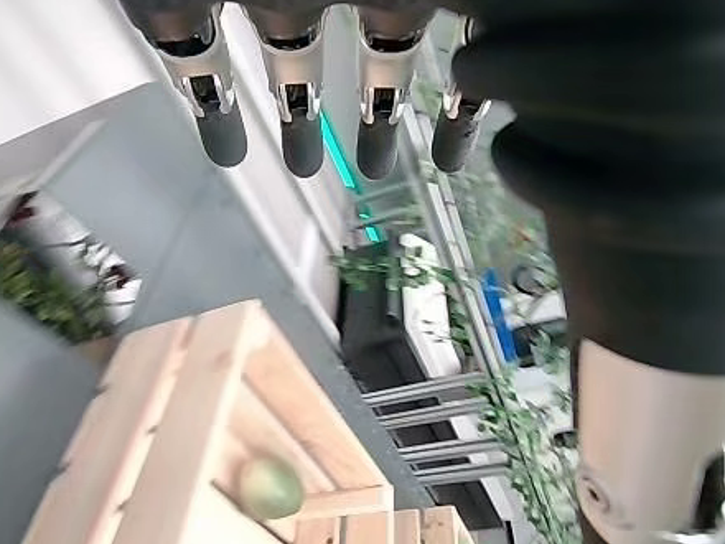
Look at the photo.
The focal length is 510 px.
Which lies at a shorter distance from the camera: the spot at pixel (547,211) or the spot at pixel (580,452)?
Out of the spot at pixel (547,211) and the spot at pixel (580,452), closest to the camera is the spot at pixel (547,211).
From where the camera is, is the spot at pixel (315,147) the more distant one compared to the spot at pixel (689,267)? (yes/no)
Yes.
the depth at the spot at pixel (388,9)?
From the viewpoint of this photo, the spot at pixel (388,9) is 81 mm away.
